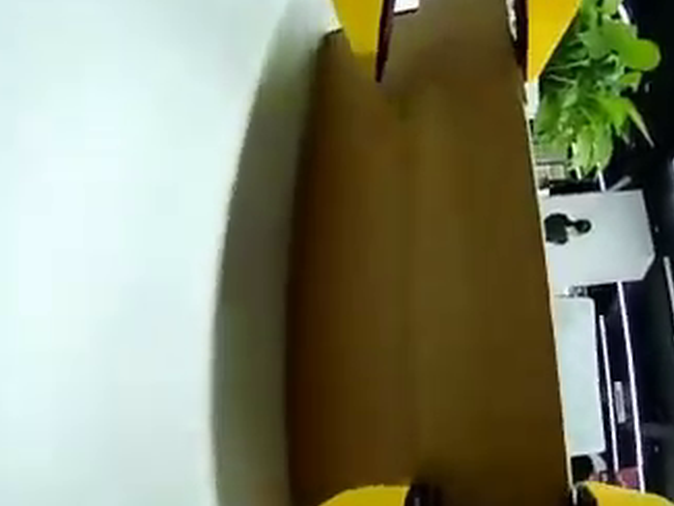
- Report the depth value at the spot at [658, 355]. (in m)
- 3.875 metres.
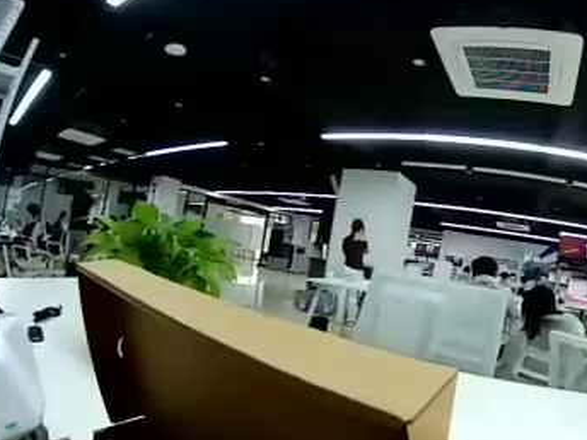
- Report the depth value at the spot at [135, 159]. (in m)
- 6.014 metres.
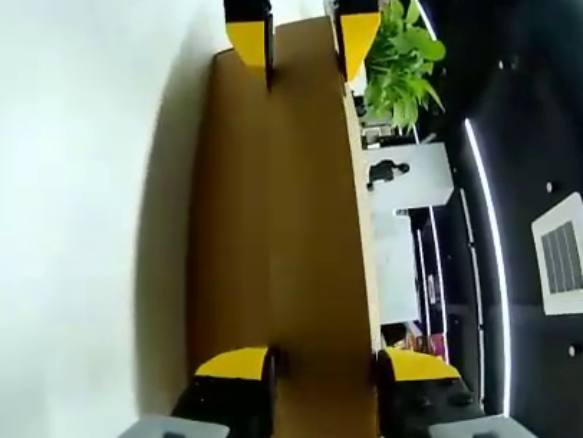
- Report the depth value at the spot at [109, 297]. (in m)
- 0.102 metres.
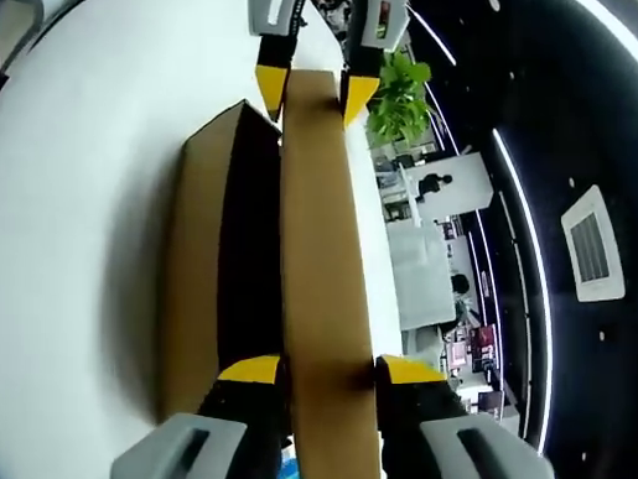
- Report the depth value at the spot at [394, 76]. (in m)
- 0.560 metres.
